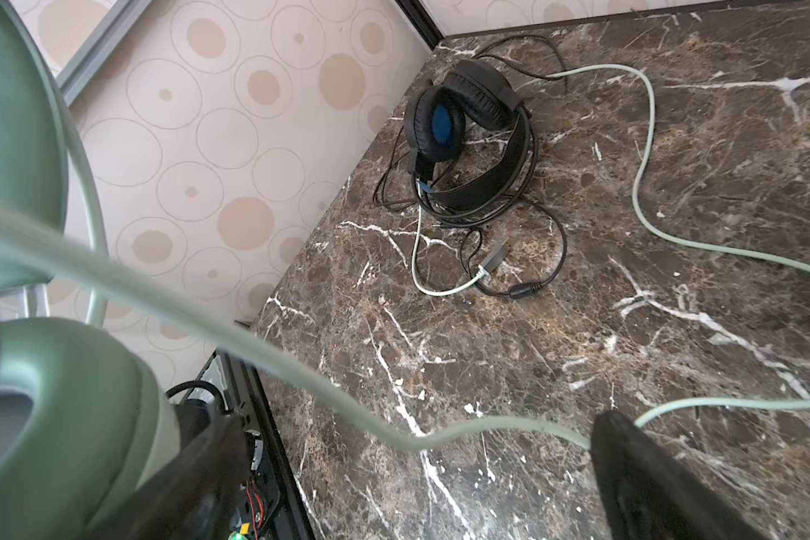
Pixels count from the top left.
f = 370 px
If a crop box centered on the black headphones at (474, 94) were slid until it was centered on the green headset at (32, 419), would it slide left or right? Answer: left
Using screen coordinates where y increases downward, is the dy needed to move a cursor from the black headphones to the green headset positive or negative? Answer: positive
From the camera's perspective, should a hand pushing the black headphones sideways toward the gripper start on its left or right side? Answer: right
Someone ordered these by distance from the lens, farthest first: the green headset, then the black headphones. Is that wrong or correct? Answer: wrong
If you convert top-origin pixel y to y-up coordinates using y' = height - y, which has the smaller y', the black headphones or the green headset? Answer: the green headset
